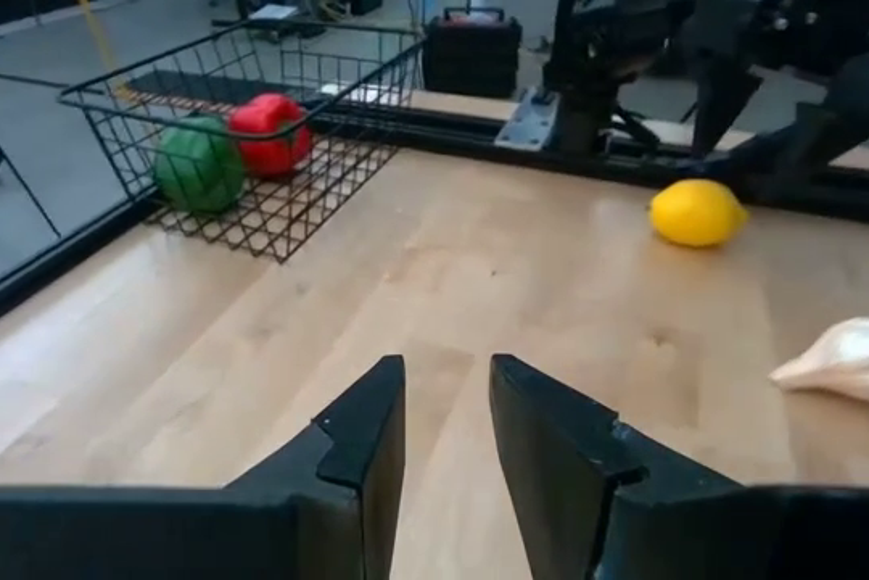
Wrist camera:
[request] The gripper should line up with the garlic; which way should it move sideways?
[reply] Right.
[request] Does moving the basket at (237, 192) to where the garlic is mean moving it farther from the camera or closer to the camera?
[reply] Closer.
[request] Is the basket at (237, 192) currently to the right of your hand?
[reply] No.
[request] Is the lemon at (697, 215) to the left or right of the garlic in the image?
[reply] Left.
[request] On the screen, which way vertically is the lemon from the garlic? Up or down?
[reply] Up.
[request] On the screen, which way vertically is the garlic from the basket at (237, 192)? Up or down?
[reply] Down.
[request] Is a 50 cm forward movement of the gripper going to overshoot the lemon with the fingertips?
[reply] Yes.
